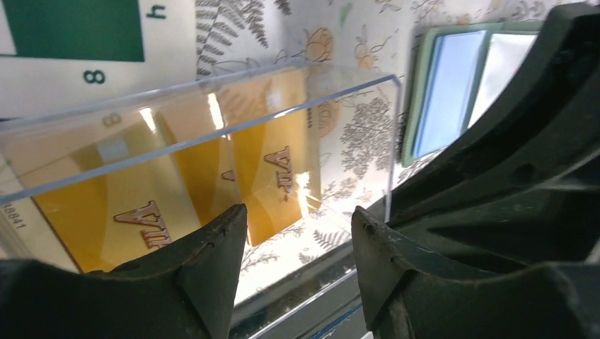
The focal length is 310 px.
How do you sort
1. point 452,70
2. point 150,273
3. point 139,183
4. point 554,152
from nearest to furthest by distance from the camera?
point 150,273 < point 554,152 < point 139,183 < point 452,70

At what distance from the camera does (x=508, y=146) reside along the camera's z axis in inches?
4.98

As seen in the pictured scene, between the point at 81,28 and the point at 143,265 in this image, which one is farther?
the point at 81,28

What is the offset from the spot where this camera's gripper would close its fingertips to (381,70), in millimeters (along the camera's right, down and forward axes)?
(54, -86, 49)

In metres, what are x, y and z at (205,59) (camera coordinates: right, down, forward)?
(-0.042, -0.049, 0.132)

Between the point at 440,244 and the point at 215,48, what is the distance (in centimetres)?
13.1

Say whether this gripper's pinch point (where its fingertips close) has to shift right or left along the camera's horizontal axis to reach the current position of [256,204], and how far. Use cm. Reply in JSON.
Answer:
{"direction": "left", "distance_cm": 2.1}

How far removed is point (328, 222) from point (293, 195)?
0.067 metres

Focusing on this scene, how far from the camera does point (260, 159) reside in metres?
0.145

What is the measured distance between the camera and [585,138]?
3.21 inches

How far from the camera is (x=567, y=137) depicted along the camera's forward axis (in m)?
0.087

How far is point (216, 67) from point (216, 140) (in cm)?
3.5

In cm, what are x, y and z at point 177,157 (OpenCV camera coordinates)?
(-5.0, -0.6, 12.1)

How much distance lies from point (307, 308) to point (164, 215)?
0.173 metres

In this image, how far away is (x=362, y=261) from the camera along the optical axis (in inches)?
4.60

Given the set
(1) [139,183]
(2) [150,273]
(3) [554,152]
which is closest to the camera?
(2) [150,273]

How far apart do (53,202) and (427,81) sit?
0.224m

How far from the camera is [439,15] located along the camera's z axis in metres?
0.211

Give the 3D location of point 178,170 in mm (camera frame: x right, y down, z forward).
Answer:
(-50, -1, 123)

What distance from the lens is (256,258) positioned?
198mm

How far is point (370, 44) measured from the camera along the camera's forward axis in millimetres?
184

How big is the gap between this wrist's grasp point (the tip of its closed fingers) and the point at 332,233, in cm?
9.6

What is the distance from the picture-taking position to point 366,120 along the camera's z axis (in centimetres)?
20.9

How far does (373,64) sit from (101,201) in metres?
0.165

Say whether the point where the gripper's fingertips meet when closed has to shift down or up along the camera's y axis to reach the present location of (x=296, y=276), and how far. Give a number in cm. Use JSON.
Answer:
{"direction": "down", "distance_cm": 6.0}

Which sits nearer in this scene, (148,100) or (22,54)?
(22,54)

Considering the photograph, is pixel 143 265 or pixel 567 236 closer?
pixel 143 265
